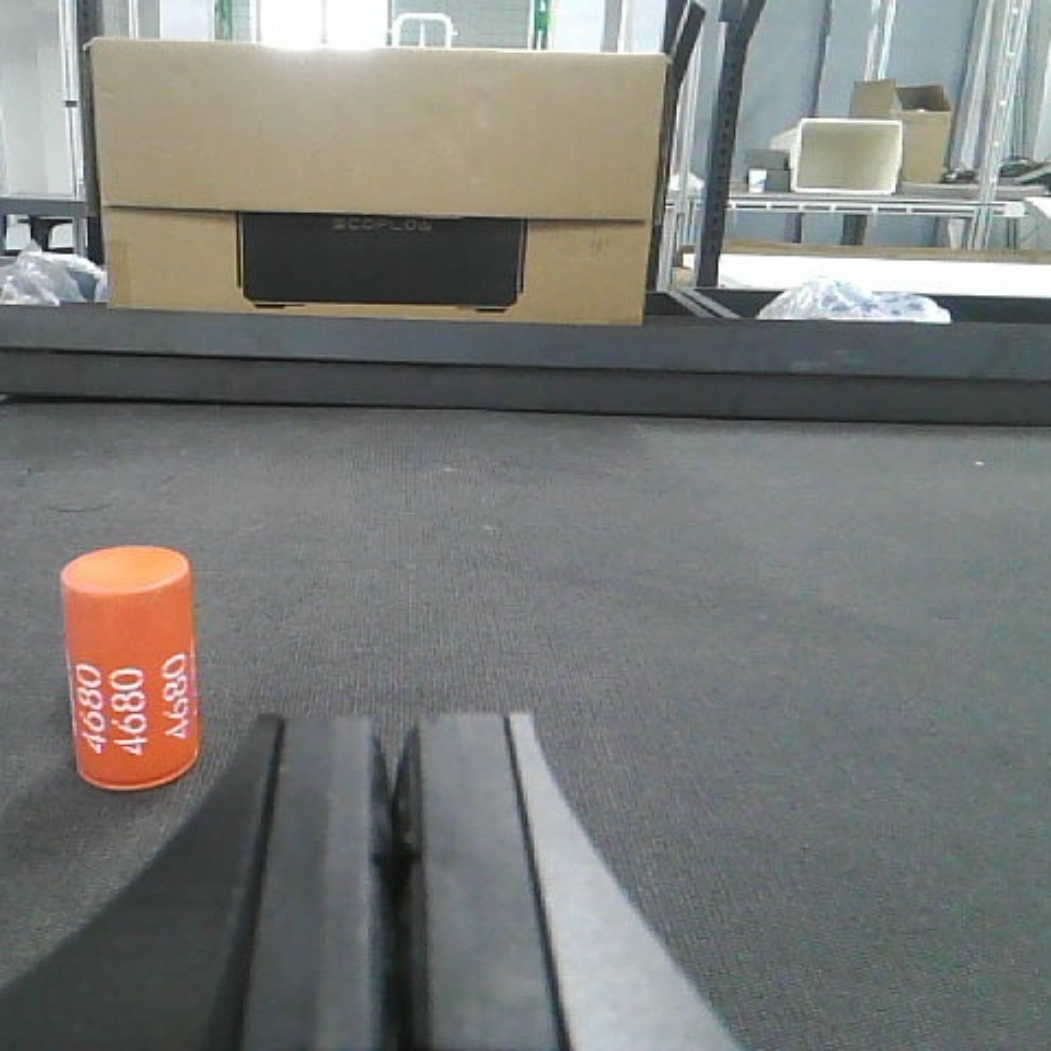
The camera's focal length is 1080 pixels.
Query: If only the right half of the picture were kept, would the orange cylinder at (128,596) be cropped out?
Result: yes
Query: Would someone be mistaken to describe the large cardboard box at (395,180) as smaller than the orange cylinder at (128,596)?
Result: yes
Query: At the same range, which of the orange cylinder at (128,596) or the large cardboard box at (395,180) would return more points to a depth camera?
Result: the large cardboard box
